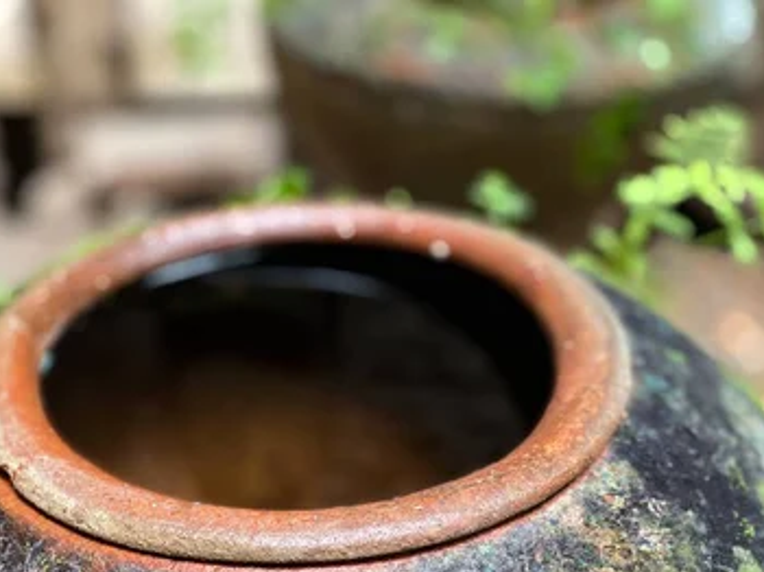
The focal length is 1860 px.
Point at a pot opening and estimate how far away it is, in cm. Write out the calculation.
Position in the image: (300, 378)
Opposite edges: (42, 387), (548, 365)
Span in the image = √((548 − 42)² + (387 − 365)²) = 506 px
True span ≈ 21.3 cm
Distance = focal length × true span ÷ span in the image = 1860 × 21.3 ÷ 506 = 78.3 cm
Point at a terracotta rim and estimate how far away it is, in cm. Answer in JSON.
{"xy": [297, 531], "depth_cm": 57.6}
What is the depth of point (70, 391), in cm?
74.6
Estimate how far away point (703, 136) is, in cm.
78.9
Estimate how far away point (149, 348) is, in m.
0.780
